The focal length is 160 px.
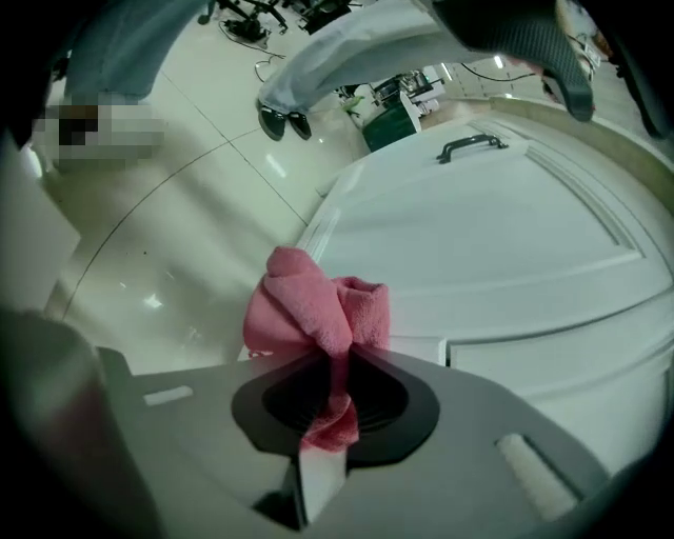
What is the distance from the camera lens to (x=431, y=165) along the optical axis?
0.227m

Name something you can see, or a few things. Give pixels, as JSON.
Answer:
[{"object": "floor", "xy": [159, 254]}]

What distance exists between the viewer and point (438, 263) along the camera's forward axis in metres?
0.122

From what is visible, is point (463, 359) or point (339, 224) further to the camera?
point (339, 224)

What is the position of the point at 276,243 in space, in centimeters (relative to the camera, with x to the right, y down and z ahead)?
(-18.8, -7.1, 46.0)

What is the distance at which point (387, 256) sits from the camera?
0.541 feet

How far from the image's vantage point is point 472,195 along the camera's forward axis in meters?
0.140

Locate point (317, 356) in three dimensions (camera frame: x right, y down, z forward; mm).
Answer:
(-13, 53, 87)

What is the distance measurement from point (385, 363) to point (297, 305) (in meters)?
0.061

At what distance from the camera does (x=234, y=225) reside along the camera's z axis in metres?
0.374

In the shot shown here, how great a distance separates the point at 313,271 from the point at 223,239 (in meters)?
0.368

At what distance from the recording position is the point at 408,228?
17.1 cm

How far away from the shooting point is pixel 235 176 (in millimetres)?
391

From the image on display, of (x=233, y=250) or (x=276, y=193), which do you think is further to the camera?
(x=276, y=193)

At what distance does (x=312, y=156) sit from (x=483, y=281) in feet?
2.777

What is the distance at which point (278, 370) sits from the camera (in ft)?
0.218

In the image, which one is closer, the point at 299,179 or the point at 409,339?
the point at 409,339

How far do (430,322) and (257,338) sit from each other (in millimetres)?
122
